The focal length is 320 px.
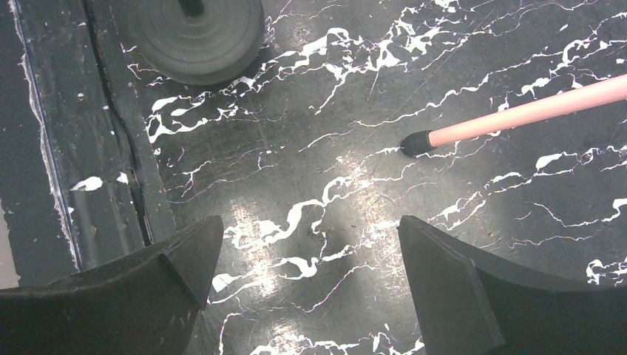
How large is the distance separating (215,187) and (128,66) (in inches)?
6.02

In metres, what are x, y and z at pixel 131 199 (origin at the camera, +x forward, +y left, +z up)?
(0.301, 0.173, -0.017)

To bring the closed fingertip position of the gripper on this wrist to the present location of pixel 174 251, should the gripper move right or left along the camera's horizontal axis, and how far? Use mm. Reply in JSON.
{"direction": "left", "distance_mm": 41}

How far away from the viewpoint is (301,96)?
0.31 metres

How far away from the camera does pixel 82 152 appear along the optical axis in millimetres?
307

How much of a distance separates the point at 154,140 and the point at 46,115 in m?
0.12

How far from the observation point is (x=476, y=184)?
0.29 metres

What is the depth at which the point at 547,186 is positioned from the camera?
28.7 centimetres

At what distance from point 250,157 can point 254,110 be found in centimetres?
4.6

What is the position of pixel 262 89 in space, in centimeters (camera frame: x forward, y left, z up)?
(30.8, 5.0, 8.7)

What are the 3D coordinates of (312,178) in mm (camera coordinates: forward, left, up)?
(294, 2, 2)

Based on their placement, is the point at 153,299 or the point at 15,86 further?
the point at 15,86

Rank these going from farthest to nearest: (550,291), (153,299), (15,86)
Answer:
(15,86) > (153,299) > (550,291)

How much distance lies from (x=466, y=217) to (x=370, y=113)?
0.422ft

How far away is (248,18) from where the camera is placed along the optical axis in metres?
0.28

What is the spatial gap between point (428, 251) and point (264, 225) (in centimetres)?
19.9

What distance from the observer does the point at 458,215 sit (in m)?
0.29

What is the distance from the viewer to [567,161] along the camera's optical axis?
0.29 m

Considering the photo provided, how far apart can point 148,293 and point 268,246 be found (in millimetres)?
206

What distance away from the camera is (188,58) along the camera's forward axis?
280mm

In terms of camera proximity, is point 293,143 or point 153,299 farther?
point 293,143

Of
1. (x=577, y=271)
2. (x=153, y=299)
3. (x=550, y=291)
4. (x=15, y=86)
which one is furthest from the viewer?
(x=15, y=86)

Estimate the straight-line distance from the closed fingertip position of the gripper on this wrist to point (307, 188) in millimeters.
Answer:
145

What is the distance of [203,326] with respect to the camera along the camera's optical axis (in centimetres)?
28.0

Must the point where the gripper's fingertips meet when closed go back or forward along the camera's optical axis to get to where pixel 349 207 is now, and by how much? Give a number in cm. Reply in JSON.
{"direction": "forward", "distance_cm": 14.1}

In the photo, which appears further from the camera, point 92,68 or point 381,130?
point 92,68

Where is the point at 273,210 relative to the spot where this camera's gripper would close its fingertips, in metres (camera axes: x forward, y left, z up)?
(0.142, 0.035, -0.008)
